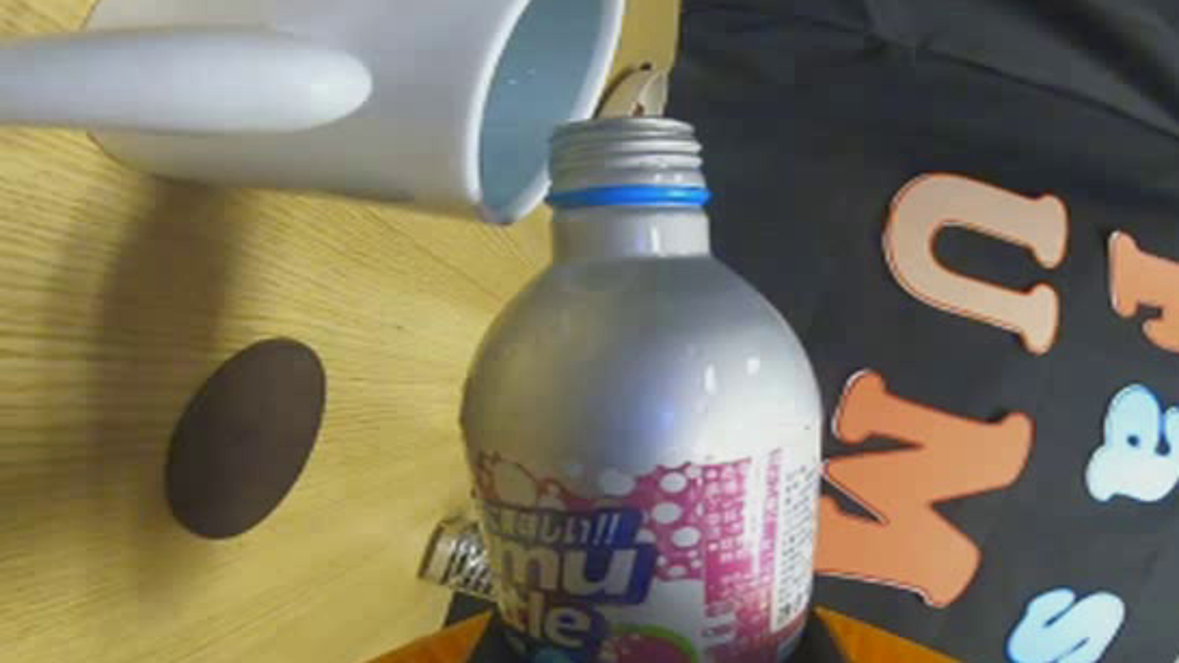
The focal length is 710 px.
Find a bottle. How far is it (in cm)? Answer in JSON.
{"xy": [648, 476], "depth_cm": 10.4}
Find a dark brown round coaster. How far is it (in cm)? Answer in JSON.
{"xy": [247, 437], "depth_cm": 27.2}
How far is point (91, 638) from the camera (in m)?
0.19
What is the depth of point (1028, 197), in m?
0.78
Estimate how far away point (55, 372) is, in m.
0.15
